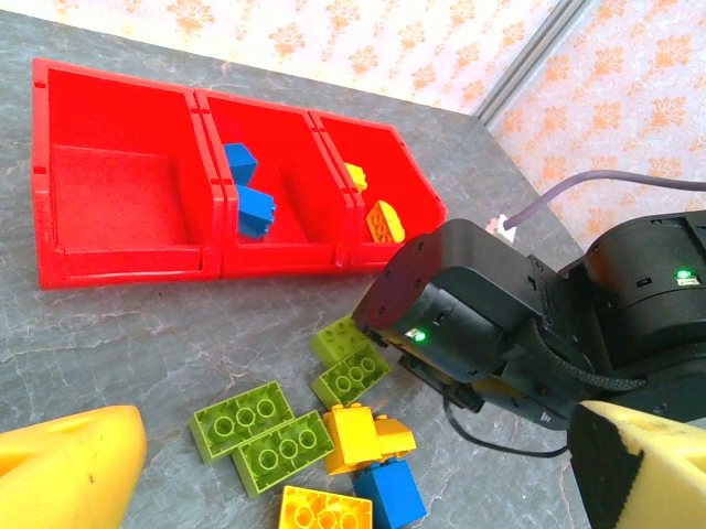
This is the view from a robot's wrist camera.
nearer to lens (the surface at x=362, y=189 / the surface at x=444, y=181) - the surface at x=362, y=189
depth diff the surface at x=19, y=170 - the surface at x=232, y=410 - 5 centimeters
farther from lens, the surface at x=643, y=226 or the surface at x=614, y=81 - the surface at x=614, y=81
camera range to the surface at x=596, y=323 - 21 centimeters
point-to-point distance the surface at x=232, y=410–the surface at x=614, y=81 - 82 centimeters
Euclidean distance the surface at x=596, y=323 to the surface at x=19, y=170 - 43 centimeters
